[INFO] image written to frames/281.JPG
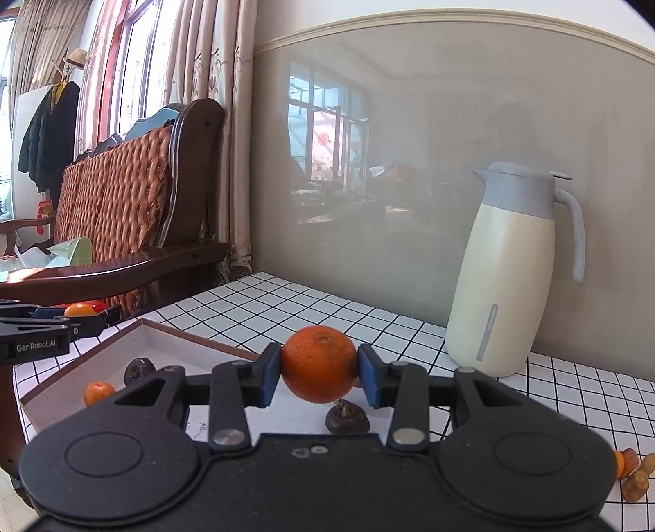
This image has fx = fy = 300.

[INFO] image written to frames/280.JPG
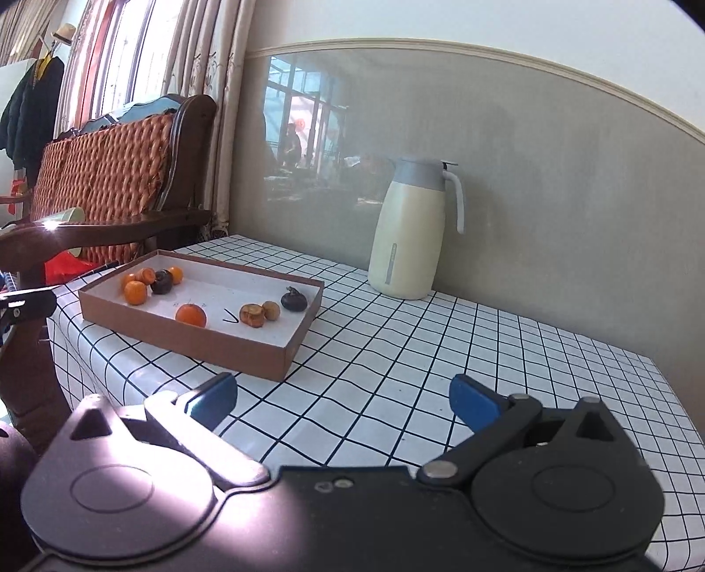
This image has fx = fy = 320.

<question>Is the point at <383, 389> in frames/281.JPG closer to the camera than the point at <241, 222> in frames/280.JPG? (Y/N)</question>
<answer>Y</answer>
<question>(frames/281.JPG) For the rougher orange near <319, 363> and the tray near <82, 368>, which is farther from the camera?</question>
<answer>the tray</answer>
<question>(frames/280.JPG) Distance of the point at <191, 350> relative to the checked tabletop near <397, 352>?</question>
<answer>27.2 centimeters</answer>
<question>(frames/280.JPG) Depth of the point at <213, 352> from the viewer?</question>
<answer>35.3 centimeters</answer>
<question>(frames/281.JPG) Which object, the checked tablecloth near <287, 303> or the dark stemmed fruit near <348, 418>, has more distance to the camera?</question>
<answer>the checked tablecloth</answer>
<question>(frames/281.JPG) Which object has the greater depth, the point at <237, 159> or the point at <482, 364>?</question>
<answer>the point at <237, 159></answer>
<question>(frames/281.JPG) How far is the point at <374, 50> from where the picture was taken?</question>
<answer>45.2 centimeters</answer>
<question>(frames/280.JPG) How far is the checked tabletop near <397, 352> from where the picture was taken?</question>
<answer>45.3 centimeters</answer>
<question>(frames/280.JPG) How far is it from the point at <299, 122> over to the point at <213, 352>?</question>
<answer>65.7 centimeters</answer>
